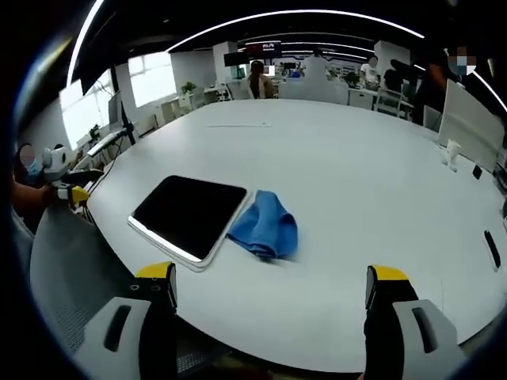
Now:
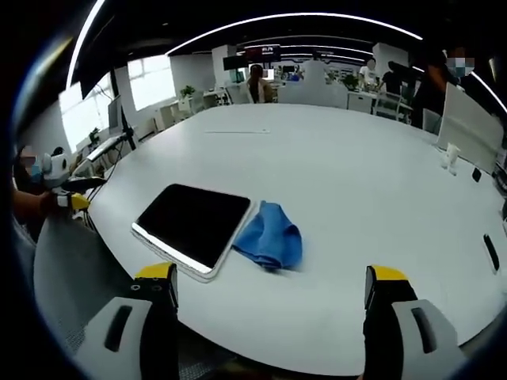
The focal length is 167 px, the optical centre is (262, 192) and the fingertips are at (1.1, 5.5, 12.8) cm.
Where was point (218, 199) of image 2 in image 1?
[214, 189]
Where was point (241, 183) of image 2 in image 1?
[240, 174]
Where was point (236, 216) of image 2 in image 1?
[231, 206]
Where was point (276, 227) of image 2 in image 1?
[271, 215]
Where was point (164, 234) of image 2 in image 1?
[159, 226]
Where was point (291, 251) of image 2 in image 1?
[286, 240]
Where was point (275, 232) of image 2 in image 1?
[270, 220]
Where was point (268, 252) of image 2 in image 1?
[262, 241]
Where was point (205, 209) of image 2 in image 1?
[201, 199]
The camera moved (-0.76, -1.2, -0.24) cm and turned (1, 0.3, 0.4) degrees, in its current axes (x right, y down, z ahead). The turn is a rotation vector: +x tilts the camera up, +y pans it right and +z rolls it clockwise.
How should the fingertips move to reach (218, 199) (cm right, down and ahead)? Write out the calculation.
Match in image 1: (214, 189)
Lens distortion: small
With the camera's turn undone = (214, 189) rotated by (-1, -0.3, -0.4) degrees = (213, 192)
Disparity in y = 192 - 199 = -7 px, too small to triangulate
Depth by eye ≈ 31.2 cm
Right of the camera ≈ -8.4 cm
Down from the camera ≈ 1.3 cm
Offset = (right, down, depth) - fingertips = (-8.4, 1.3, 31.2) - (1.1, 5.5, 12.8) = (-9.5, -4.2, 18.4) cm
Between the fingers? no
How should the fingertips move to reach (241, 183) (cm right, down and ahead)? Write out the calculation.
Match in image 1: (240, 174)
Lens distortion: small
With the camera's turn undone = (240, 174) rotated by (-1, -0.3, -0.4) degrees = (239, 177)
Disparity in y = 177 - 183 = -6 px, too small to triangulate
Depth by eye ≈ 36.0 cm
Right of the camera = (x - centre x) · depth / focal length = (241 - 262) · 36.0 / 167 = -4.5 cm
Down from the camera = (y - centre y) · depth / focal length = (183 - 192) · 36.0 / 167 = -1.9 cm
Offset = (right, down, depth) - fingertips = (-4.5, -1.9, 36.0) - (1.1, 5.5, 12.8) = (-5.6, -7.4, 23.2) cm
Between the fingers? no
